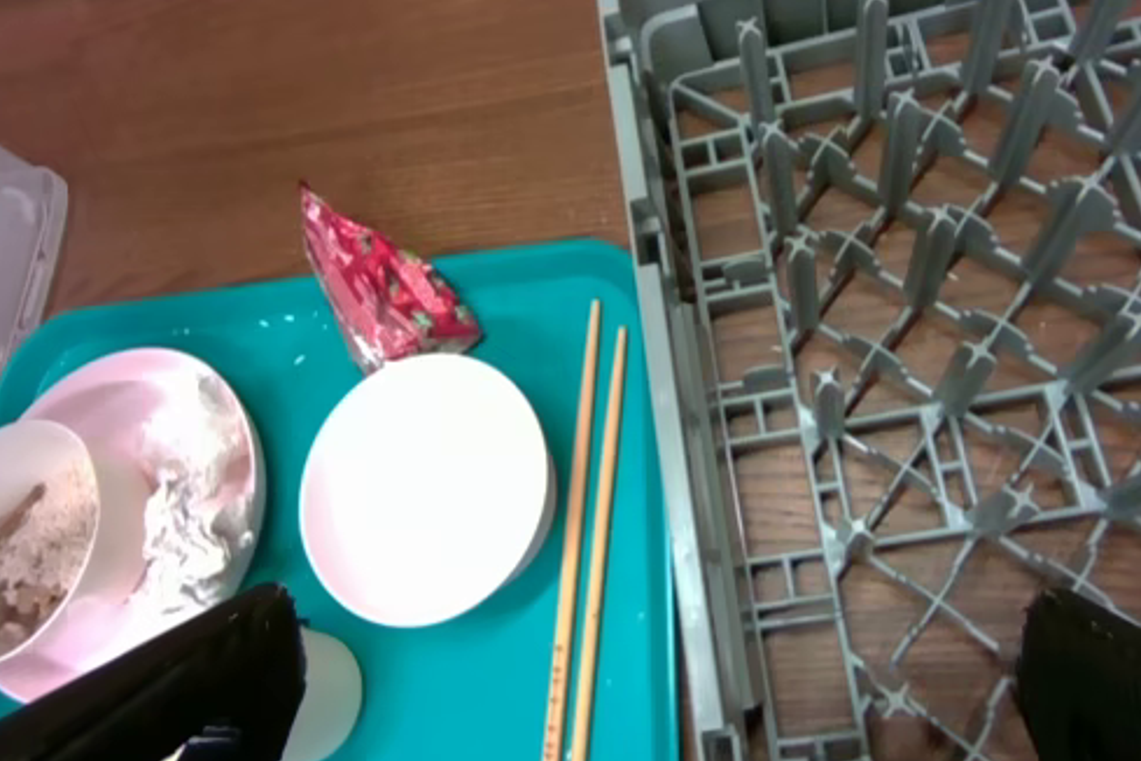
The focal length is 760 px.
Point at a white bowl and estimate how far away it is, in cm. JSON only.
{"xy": [428, 484], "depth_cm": 37.4}
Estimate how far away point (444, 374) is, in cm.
35.8
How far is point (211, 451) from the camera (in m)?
0.393
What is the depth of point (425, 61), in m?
0.486
